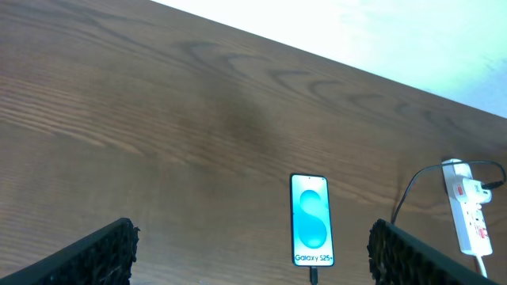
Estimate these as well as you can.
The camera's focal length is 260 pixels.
As the crow flies, the white adapter plug at pixel <467, 194> to the phone at pixel <312, 233> is 35.3 centimetres.
The longest measurement of the phone is around 16.0 centimetres.
The picture puts the white adapter plug at pixel <467, 194> at a depth of 52.8 centimetres.
